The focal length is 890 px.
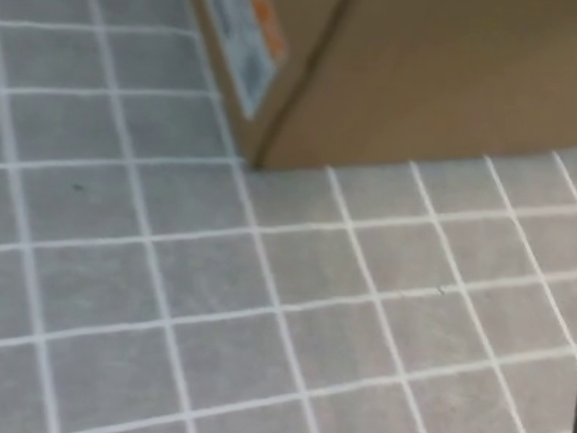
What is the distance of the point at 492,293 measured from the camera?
42.3 cm

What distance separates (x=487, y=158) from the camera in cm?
47.3

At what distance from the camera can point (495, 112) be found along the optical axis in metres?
0.421

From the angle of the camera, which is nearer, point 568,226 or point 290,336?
point 290,336

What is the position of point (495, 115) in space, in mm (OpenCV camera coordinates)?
(98, -48, 422)

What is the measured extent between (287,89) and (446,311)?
0.126 m

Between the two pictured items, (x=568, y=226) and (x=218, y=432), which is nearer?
(x=218, y=432)

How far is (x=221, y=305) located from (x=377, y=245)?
87 mm

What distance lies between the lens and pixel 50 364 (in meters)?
0.330

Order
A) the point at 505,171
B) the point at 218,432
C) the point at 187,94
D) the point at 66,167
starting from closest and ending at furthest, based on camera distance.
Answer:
the point at 218,432
the point at 66,167
the point at 187,94
the point at 505,171

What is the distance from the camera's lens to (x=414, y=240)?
42.4 centimetres

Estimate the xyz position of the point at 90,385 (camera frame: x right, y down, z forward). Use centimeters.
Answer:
(-7.3, 6.2, 33.0)

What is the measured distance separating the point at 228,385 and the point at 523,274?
16.8 cm

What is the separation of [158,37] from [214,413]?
0.194m

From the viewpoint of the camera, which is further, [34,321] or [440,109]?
[440,109]

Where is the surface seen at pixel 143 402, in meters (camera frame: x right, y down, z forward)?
(-0.054, 0.070, 0.333)

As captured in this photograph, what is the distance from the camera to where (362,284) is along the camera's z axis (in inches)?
15.70

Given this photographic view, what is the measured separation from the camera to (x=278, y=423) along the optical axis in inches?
13.66

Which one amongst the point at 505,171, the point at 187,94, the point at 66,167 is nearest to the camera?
the point at 66,167

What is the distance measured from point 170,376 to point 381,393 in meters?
0.090

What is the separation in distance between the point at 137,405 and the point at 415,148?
0.188 metres

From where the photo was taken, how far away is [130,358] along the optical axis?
341 mm

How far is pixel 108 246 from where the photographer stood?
14.38 inches
